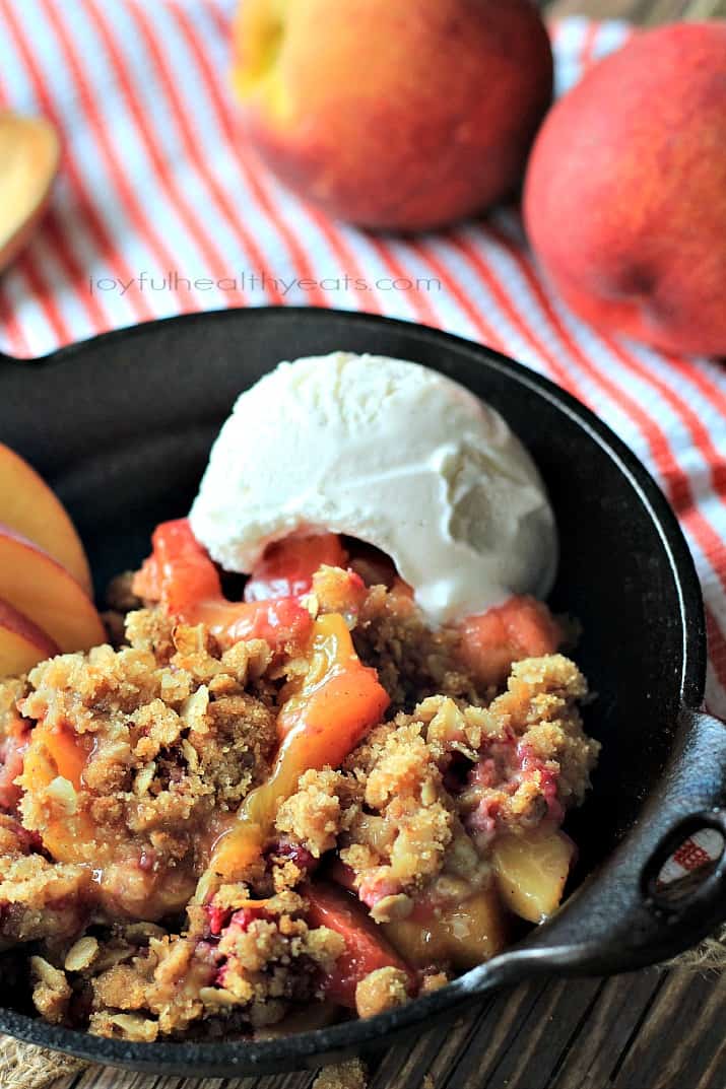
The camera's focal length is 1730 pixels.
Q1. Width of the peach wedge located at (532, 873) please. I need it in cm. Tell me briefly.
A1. The peach wedge located at (532, 873): about 1.4 centimeters.

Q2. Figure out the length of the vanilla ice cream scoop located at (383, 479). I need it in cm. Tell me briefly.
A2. Best guess, 6.7 centimeters.

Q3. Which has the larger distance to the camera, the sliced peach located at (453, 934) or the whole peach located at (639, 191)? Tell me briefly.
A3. The whole peach.

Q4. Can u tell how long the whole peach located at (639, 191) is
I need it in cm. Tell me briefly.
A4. Roughly 6.8 centimeters.

